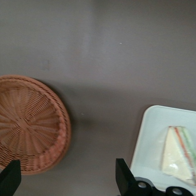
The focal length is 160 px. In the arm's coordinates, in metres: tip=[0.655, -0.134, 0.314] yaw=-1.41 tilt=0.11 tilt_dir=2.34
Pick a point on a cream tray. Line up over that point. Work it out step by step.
Cream tray: at (152, 137)
Spot straight below the gripper: (83, 95)
Gap right in the picture: about 0.201 m
Gap up in the picture: about -0.121 m
Picture right, in the arm's axes = (cos(yaw), sin(yaw)) = (cos(-1.41), sin(-1.41)) = (0.160, -0.987)
Picture up, in the arm's axes = (-sin(yaw), cos(yaw)) = (0.987, 0.160)
Move = gap right * picture right + gap up * picture up = 0.201 * (0.160, -0.987) + (-0.121) * (0.987, 0.160) = (-0.087, -0.218) m
Goal = tip + move = (0.655, -0.134) + (-0.087, -0.218) = (0.568, -0.352) m
Distance to move = sqrt((-0.087)^2 + (-0.218)^2) = 0.235 m
Lined up already (within 0.02 m)? 0.235 >= 0.02, so no
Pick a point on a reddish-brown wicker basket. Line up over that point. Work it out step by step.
Reddish-brown wicker basket: at (18, 123)
Spot straight below the gripper: (83, 95)
Gap right in the picture: about -0.197 m
Gap up in the picture: about -0.083 m
Picture right, in the arm's axes = (cos(yaw), sin(yaw)) = (cos(-1.41), sin(-1.41)) = (0.160, -0.987)
Picture up, in the arm's axes = (-sin(yaw), cos(yaw)) = (0.987, 0.160)
Move = gap right * picture right + gap up * picture up = -0.197 * (0.160, -0.987) + (-0.083) * (0.987, 0.160) = (-0.113, 0.181) m
Goal = tip + move = (0.655, -0.134) + (-0.113, 0.181) = (0.542, 0.047) m
Distance to move = sqrt((-0.113)^2 + 0.181^2) = 0.213 m
Lined up already (within 0.02 m)? 0.213 >= 0.02, so no
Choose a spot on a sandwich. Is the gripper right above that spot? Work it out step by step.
Sandwich: at (183, 155)
Spot straight below the gripper: (83, 95)
Gap right in the picture: about 0.257 m
Gap up in the picture: about -0.136 m
Picture right, in the arm's axes = (cos(yaw), sin(yaw)) = (cos(-1.41), sin(-1.41)) = (0.160, -0.987)
Picture up, in the arm's axes = (-sin(yaw), cos(yaw)) = (0.987, 0.160)
Move = gap right * picture right + gap up * picture up = 0.257 * (0.160, -0.987) + (-0.136) * (0.987, 0.160) = (-0.093, -0.275) m
Goal = tip + move = (0.655, -0.134) + (-0.093, -0.275) = (0.562, -0.409) m
Distance to move = sqrt((-0.093)^2 + (-0.275)^2) = 0.290 m
Lined up (within 0.02 m)? 0.290 >= 0.02, so no
